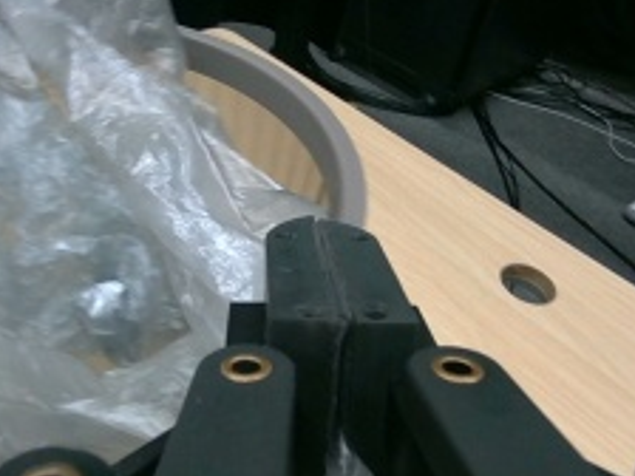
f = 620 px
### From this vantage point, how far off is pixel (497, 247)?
roughly 0.61 meters

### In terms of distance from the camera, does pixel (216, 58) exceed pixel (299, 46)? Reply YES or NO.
NO

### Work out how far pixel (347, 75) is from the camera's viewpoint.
roughly 2.08 meters

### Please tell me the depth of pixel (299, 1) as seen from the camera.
roughly 1.88 meters

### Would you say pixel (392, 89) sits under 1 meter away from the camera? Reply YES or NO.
NO

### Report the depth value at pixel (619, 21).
roughly 2.19 meters

